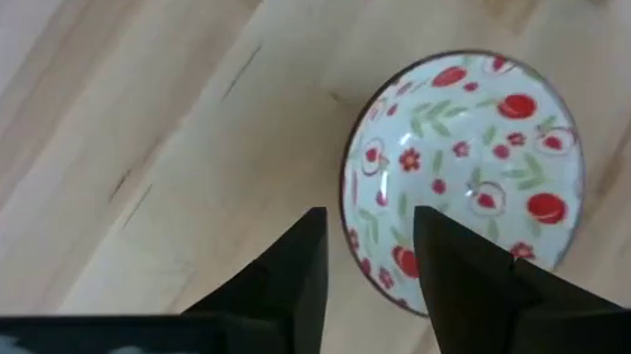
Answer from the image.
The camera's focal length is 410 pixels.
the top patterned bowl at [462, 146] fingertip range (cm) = 13.5
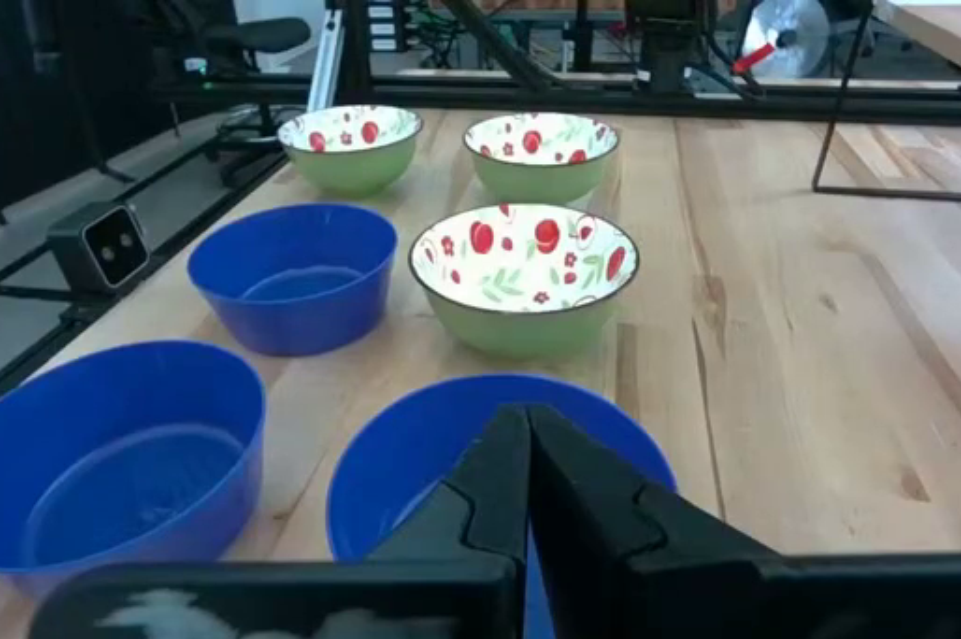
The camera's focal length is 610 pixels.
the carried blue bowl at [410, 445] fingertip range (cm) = 13.8
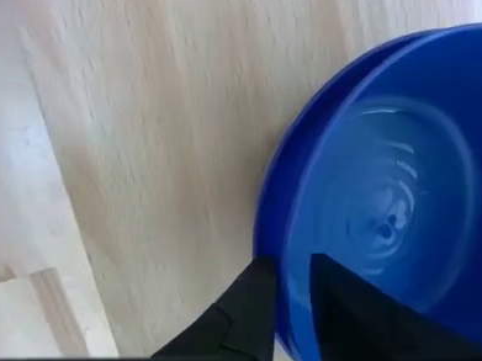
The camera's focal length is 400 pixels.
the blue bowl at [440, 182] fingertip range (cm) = 8.4
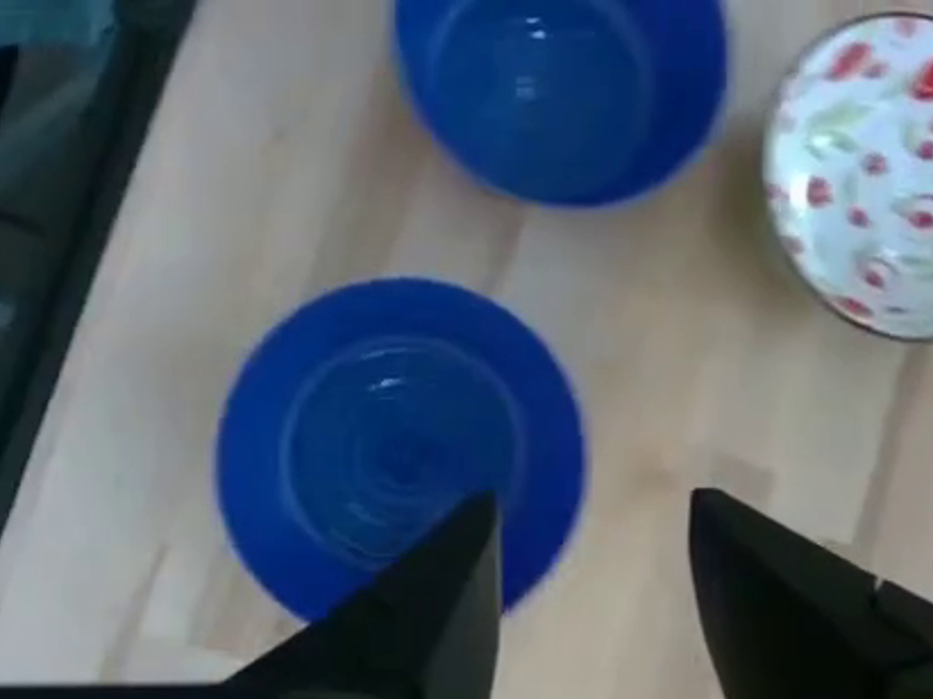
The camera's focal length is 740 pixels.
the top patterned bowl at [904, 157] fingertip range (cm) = 27.5
